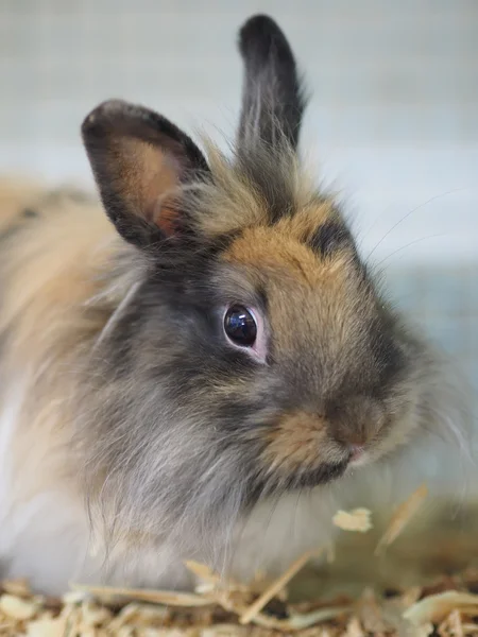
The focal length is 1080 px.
What distance separates the wood shaving at (402, 518) from the camera?
The z-distance from the camera to the wood shaving at (402, 518) is 0.302 meters.

Determine the additional camera distance of the surface at (444, 239) over the surface at (164, 341).
From the camera, the surface at (444, 239) is more distant than the surface at (164, 341) by 0.135 meters.

What is the distance between the camera and the surface at (51, 225)?
The estimated depth of the surface at (51, 225) from the camera is 0.309 meters.

Can you tell how far the surface at (276, 324) is from the camera?
The surface at (276, 324) appears at a camera distance of 0.238 meters.

What's the spatial distance between the wood shaving at (402, 518) and the surface at (444, 239)?
From the wood shaving at (402, 518) to the surface at (444, 239) it is 0.122 meters.

